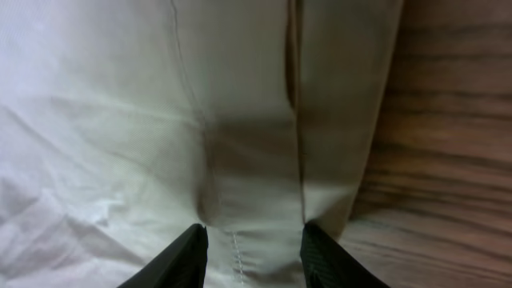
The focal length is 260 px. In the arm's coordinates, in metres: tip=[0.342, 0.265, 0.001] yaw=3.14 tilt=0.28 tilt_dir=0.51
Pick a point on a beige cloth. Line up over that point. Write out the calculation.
Beige cloth: at (157, 141)
Where the gripper would land: (254, 232)
Error right in the picture ≈ -0.035 m
Error up in the picture ≈ 0.033 m
Picture right, in the arm's axes = (cos(yaw), sin(yaw)) = (cos(3.14), sin(3.14)) = (-1.000, 0.002)
Picture up, in the arm's axes = (-sin(yaw), cos(yaw)) = (-0.002, -1.000)
Move = error right × picture right + error up × picture up = -0.035 × (-1.000, 0.002) + 0.033 × (-0.002, -1.000) = (0.035, -0.033) m
New position = tip + move = (0.342, 0.265) + (0.035, -0.033) = (0.377, 0.232) m
Length of the move = √(0.035² + (-0.033)²) = 0.048 m
Already lined up (within 0.02 m)? 0.048 ≥ 0.02, so no
